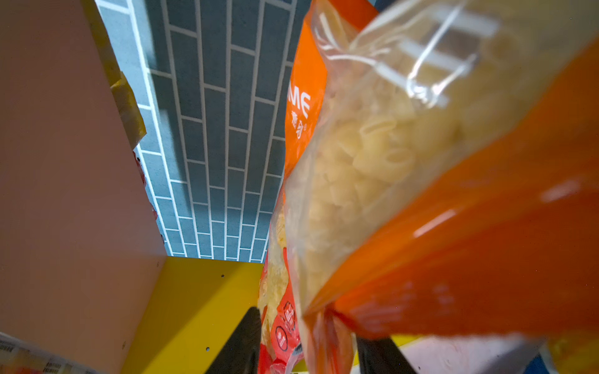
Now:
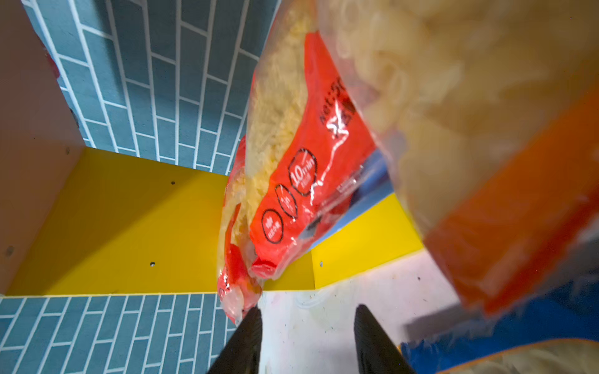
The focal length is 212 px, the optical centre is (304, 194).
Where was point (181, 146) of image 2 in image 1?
[228, 237]
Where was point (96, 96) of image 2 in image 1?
[174, 214]
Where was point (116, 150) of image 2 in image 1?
[184, 246]
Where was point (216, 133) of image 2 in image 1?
[254, 225]
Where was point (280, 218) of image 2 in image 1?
[285, 334]
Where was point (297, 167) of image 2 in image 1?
[287, 310]
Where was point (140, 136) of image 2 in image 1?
[200, 234]
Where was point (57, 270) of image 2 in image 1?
[148, 357]
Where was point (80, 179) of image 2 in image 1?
[163, 282]
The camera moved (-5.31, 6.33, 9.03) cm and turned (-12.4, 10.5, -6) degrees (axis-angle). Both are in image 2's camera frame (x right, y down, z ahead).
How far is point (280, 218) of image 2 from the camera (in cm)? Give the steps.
In image 1: (285, 334)
Lens distortion: small, but non-square pixels can throw off triangulation
Depth: about 12.7 cm
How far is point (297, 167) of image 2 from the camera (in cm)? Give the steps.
In image 1: (287, 310)
Lens distortion: small, but non-square pixels can throw off triangulation
Depth: about 10.6 cm
